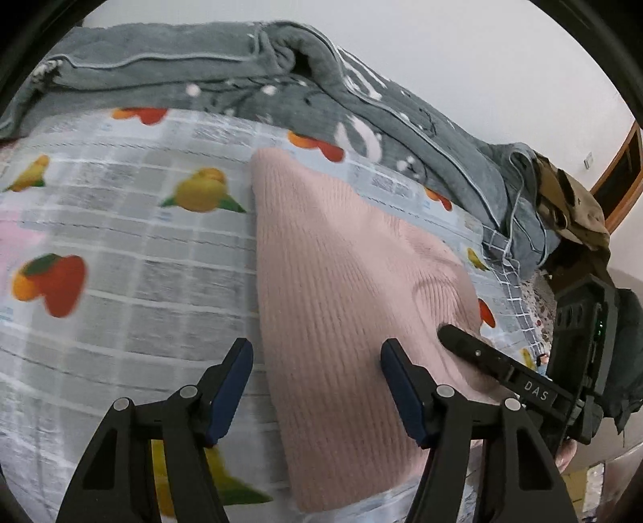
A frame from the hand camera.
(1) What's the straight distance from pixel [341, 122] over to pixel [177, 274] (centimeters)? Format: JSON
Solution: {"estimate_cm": 31.3}
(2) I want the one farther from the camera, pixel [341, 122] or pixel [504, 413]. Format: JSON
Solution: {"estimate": "pixel [341, 122]"}
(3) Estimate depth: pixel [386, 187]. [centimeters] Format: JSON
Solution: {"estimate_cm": 33.8}
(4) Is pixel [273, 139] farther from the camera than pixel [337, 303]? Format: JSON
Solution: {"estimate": true}
